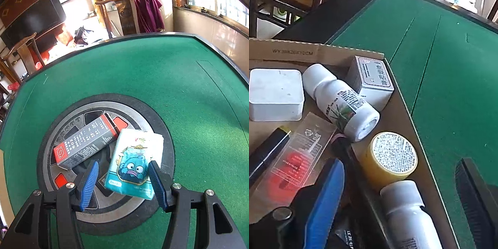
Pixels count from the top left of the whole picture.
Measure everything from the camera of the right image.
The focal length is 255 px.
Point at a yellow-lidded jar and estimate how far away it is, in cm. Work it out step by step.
Location: (393, 158)
Opposite edges: (376, 134), (399, 180)
Apparent size = √((399 − 376)² + (180 − 134)²) = 51 px
Physical size ≈ 4.0 cm
Depth = focal length × physical size / apparent size = 255 × 4.0 / 51 = 20.0 cm
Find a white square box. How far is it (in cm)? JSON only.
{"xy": [275, 94], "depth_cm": 19.7}
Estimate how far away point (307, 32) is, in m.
0.333
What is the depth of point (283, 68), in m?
0.242
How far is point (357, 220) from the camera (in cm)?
15.6
